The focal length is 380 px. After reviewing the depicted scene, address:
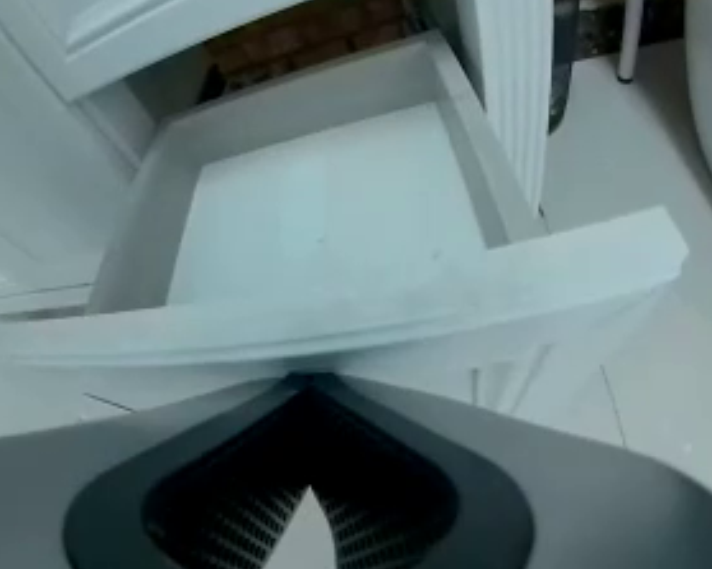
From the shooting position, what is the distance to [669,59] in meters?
0.579

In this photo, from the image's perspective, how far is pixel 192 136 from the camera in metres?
0.287

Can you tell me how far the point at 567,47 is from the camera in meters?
0.522

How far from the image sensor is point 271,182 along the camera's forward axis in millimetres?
272

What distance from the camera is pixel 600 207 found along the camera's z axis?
1.771 ft

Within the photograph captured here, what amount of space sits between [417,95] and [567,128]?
0.498m

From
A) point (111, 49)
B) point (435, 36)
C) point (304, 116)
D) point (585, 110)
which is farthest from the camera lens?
point (585, 110)

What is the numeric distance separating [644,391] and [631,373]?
27mm

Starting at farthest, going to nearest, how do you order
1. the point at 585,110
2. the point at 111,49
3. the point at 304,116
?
1. the point at 585,110
2. the point at 304,116
3. the point at 111,49

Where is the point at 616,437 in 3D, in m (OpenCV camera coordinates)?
(0.313, 0.197, 0.429)

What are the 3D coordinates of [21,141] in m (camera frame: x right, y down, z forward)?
(-0.278, -0.105, 0.237)

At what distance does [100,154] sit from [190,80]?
177mm

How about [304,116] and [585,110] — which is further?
[585,110]

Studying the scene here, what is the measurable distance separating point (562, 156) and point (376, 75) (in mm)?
484

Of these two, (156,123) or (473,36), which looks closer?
(473,36)

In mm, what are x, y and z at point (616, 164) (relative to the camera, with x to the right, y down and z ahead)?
(435, -178, 556)

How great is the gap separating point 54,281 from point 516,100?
57.3cm

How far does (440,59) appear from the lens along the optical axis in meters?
0.230

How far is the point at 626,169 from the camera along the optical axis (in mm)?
546

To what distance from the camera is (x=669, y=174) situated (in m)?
0.516

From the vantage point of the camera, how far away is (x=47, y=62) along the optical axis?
0.182 metres

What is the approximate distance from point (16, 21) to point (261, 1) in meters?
0.168

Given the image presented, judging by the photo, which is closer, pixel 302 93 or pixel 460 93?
pixel 460 93
